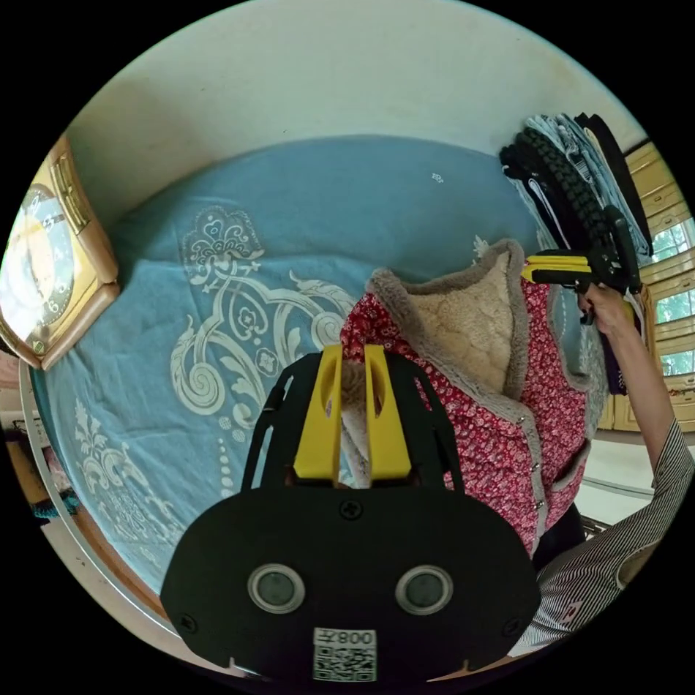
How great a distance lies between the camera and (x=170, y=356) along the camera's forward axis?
22.6 centimetres

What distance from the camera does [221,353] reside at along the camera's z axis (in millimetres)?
240

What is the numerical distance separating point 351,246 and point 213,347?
23.5 centimetres

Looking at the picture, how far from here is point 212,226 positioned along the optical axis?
0.249 meters

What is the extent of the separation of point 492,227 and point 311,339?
0.458 m

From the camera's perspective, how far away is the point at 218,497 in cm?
21.6

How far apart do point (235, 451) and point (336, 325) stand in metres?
0.217

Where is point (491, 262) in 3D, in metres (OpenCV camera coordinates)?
(0.270, -0.163, 0.314)

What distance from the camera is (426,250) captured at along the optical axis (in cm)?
30.2

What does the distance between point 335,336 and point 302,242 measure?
14.4cm

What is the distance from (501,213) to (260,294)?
57.5 centimetres

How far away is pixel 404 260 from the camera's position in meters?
0.293

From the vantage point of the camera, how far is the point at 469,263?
318 millimetres

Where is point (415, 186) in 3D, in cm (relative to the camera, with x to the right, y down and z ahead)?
(12.9, -31.0, 31.2)

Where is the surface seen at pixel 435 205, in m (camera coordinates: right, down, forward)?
(0.165, -0.271, 0.316)

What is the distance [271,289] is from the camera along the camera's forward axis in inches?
10.12

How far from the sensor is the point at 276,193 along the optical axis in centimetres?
26.7

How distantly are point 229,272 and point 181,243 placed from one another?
0.383 feet
